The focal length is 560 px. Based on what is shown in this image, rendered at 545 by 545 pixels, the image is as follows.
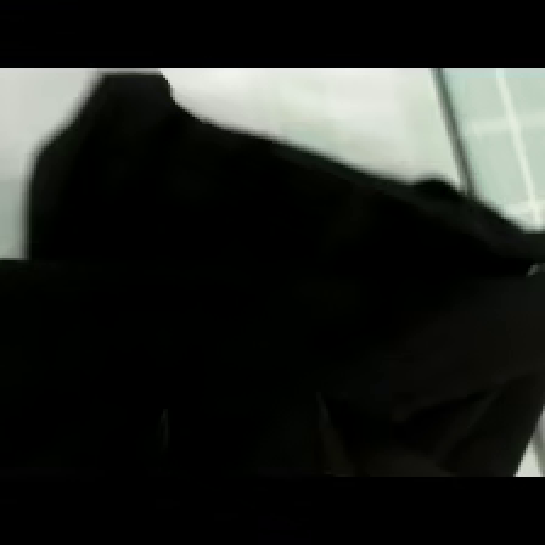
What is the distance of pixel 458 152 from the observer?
308mm

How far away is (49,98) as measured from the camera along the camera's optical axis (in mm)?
265

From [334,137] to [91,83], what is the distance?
12.5 centimetres

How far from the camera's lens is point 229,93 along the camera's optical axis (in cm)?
28.3

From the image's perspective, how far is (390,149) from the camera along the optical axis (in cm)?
30.0

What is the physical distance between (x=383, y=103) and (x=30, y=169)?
0.185 m

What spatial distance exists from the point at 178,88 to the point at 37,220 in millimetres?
96

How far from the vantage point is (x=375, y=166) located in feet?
0.974

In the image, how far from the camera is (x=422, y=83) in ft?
1.001

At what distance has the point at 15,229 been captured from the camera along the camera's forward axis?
0.845 ft

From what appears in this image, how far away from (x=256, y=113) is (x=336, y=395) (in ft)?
0.483

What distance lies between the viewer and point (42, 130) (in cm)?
26.3

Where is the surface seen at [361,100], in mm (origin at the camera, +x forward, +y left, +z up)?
(298, -66, 108)

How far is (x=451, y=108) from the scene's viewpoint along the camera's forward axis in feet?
1.010

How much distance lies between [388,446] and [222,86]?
205mm

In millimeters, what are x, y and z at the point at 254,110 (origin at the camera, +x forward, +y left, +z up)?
(285, -9, 98)

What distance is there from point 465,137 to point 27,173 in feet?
0.758

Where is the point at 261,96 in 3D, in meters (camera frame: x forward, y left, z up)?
(0.287, -0.013, 0.106)
